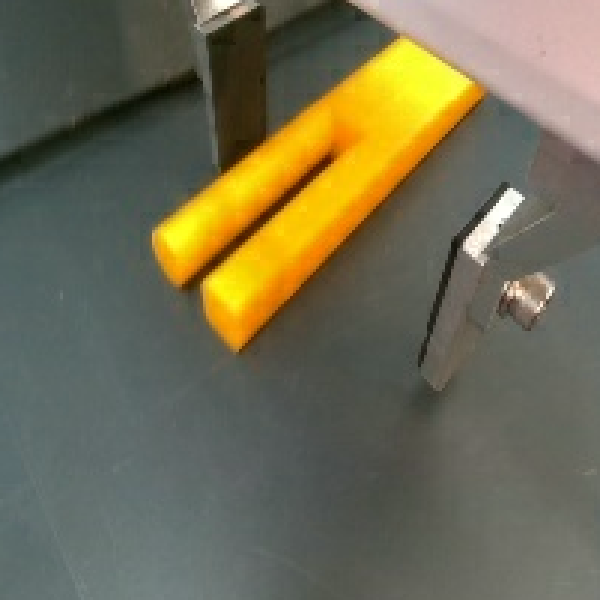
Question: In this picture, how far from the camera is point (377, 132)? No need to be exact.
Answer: Somewhere near 7 inches.

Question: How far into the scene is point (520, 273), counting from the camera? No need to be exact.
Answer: I'd estimate 4 inches.

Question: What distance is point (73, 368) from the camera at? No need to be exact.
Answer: 5 inches.

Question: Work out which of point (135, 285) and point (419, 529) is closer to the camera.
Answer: Point (419, 529) is the nearer one.

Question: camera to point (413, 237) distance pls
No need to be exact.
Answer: About 7 inches.

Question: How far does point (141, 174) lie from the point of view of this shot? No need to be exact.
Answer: Point (141, 174) sits about 7 inches away.

